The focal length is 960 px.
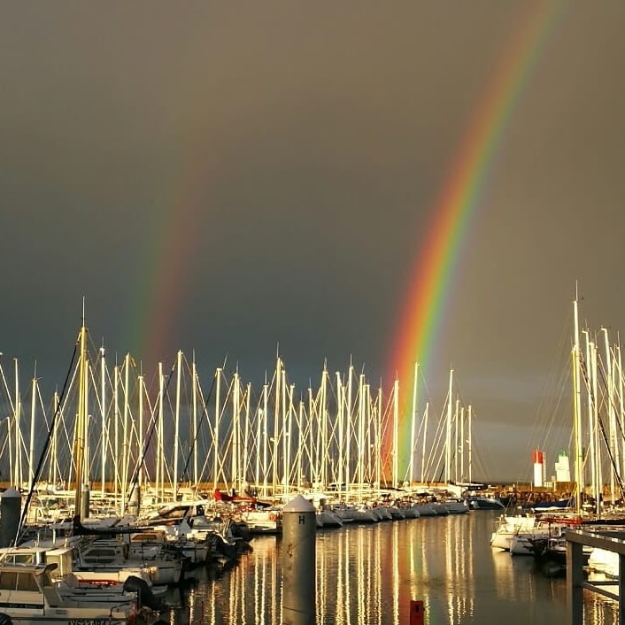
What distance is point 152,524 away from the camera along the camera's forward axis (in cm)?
5819

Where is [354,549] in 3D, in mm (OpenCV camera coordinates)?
(2978, 16772, 68312)

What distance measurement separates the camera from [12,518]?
38125 mm

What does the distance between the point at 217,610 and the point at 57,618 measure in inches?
485

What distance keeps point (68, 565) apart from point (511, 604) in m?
20.7

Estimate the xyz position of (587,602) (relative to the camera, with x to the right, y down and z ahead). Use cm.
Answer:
(1192, 1257, 4181)

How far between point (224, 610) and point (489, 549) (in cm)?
3481

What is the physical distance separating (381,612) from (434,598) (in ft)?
18.9

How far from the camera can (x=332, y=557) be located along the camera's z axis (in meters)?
61.6

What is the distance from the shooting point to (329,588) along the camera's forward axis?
46.2 metres

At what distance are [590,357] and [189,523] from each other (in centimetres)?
3821

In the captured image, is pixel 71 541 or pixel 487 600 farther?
pixel 487 600

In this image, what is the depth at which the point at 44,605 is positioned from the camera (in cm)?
2780

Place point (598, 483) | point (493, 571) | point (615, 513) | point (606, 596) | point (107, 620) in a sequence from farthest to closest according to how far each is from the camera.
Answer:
point (598, 483)
point (615, 513)
point (493, 571)
point (107, 620)
point (606, 596)

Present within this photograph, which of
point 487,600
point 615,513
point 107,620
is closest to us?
point 107,620

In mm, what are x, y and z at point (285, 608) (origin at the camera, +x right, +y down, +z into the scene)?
(-482, 5291, 17234)

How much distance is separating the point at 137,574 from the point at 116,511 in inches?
1523

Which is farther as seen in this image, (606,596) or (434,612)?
(434,612)

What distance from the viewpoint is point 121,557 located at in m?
42.9

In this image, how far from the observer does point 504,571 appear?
54.9 meters

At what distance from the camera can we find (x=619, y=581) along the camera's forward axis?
1105cm

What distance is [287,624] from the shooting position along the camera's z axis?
17125 mm
